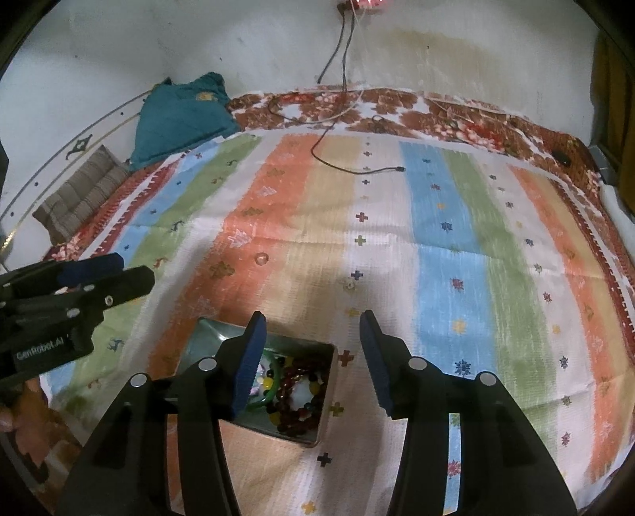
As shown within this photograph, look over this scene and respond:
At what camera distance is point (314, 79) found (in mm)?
793

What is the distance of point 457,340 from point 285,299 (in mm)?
221

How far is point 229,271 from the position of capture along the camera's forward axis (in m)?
0.336

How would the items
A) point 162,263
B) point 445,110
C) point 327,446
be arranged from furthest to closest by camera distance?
point 445,110 > point 162,263 > point 327,446

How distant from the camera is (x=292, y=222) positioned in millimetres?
393

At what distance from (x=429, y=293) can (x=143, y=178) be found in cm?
79.0

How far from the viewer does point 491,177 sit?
0.464 meters

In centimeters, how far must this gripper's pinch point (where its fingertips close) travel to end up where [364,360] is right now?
14.5

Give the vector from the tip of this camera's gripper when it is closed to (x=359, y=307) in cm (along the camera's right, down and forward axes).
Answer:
(5.1, 2.1, 15.9)

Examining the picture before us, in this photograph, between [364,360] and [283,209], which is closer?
[364,360]

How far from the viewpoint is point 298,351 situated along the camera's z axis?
0.747 feet

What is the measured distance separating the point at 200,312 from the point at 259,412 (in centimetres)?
14.9

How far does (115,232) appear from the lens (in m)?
0.431

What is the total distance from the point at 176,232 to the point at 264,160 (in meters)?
0.268

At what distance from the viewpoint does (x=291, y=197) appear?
437 mm

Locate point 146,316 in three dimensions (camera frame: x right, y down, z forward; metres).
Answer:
(-0.249, 0.083, 0.287)

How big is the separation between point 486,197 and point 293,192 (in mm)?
401

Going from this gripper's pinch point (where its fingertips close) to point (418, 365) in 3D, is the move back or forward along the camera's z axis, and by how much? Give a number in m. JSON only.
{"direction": "back", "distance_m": 0.055}

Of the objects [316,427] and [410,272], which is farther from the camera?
[410,272]

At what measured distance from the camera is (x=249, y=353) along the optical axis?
0.091 metres

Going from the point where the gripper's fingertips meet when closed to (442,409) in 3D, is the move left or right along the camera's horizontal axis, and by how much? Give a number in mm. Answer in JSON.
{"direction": "right", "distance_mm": 35}

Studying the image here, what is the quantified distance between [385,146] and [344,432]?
59.5cm

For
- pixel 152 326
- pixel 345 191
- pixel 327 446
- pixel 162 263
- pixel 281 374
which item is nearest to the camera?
pixel 327 446

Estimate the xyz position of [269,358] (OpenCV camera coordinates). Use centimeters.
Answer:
(-5.1, 10.7, 24.7)

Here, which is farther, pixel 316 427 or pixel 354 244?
pixel 354 244

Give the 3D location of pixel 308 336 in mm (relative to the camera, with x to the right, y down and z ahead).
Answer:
(-9, 88, 271)

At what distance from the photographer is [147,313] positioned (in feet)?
0.955
